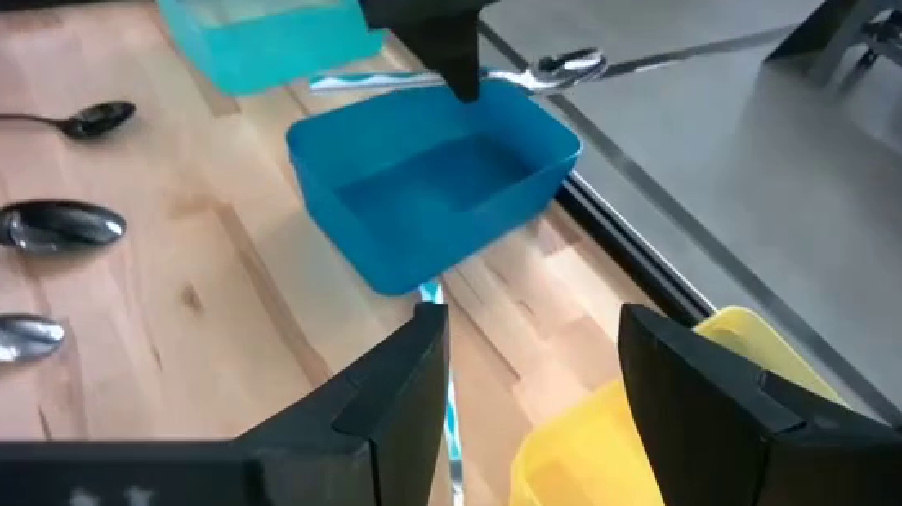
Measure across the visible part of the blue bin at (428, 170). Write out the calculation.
True size ≈ 19.1 cm
Opposite edges: (319, 227), (531, 100)
Apparent size = sqrt((531 - 319)^2 + (227 - 100)^2) = 247 px
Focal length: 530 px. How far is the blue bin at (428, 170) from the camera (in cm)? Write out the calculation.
Distance from the camera = focal length * true size / apparent size = 530 * 19.1 / 247 = 41.0 cm
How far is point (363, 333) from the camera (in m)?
0.337
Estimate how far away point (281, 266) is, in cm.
35.6
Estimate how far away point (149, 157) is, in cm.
39.4
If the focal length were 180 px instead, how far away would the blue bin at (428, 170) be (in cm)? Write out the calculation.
Distance from the camera = focal length * true size / apparent size = 180 * 19.1 / 247 = 13.9 cm
